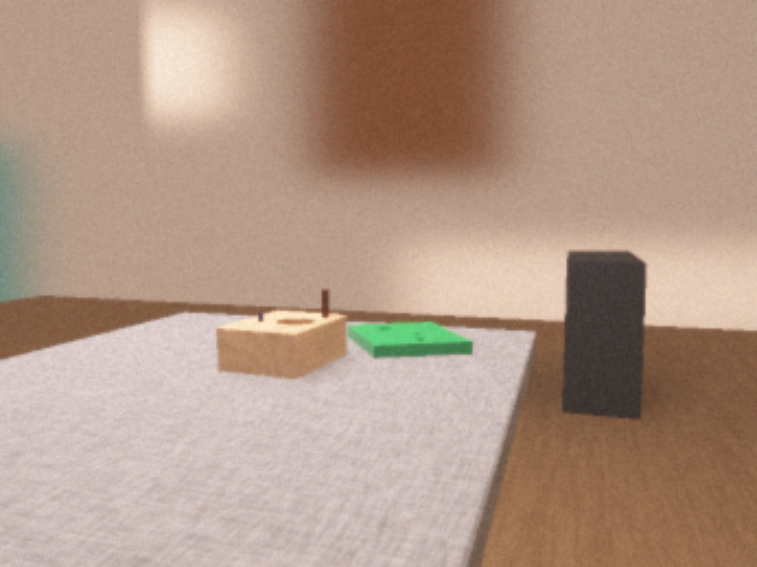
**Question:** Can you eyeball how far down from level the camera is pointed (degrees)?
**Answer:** 6°

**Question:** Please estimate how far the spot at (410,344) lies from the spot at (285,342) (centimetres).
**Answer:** 16 centimetres

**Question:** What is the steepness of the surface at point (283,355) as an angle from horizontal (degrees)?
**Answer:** 90°

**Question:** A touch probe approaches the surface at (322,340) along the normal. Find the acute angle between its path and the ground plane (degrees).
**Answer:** 0°

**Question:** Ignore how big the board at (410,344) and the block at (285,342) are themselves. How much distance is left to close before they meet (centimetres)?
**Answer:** 2 centimetres

